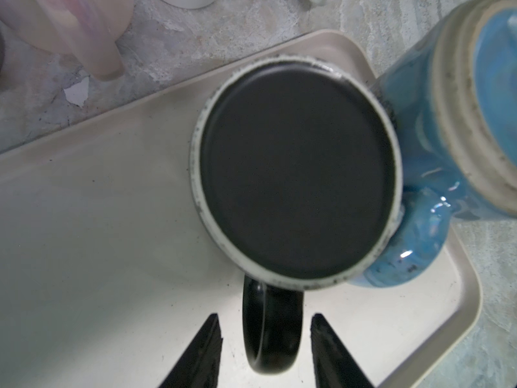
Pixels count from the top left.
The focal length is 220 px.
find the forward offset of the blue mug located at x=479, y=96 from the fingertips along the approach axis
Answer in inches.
0.9 in more.
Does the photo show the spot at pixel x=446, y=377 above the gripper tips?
No.
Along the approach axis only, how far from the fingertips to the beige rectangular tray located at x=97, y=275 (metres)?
Roughly 0.045 m.
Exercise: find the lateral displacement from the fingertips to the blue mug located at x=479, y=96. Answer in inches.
For the blue mug located at x=479, y=96: 3.0 in to the right.
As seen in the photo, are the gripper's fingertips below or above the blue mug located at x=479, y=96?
The gripper's fingertips appear below the blue mug located at x=479, y=96 in the photo.
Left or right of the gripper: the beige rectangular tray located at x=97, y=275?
The answer is left.
